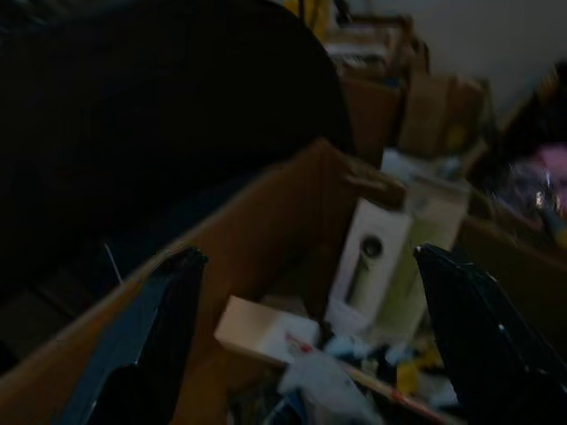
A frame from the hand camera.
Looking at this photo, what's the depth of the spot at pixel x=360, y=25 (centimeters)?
100.2
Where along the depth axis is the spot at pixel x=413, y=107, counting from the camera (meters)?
0.902
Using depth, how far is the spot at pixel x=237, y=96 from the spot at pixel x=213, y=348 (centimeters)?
26.9
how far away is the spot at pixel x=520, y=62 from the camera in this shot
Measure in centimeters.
85.9
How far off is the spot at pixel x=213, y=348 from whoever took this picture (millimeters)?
399
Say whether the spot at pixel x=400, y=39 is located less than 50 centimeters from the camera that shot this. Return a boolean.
False
